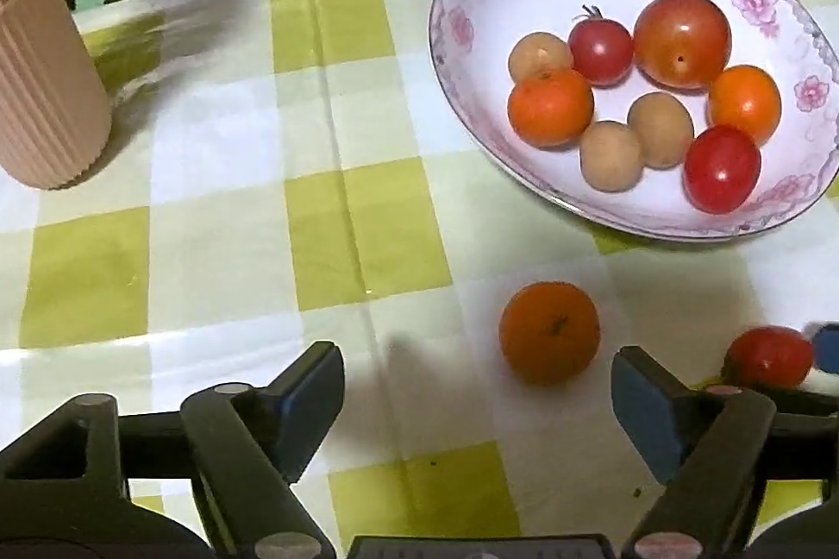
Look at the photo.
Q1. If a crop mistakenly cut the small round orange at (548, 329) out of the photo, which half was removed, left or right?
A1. right

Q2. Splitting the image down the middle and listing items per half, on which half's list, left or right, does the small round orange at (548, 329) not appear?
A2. left

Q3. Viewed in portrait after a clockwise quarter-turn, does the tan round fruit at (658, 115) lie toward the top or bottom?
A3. bottom

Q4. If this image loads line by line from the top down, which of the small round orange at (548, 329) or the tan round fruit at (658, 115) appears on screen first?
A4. the tan round fruit

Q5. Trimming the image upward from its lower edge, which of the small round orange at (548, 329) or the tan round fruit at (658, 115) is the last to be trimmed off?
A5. the tan round fruit

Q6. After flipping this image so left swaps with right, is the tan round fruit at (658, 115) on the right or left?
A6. left

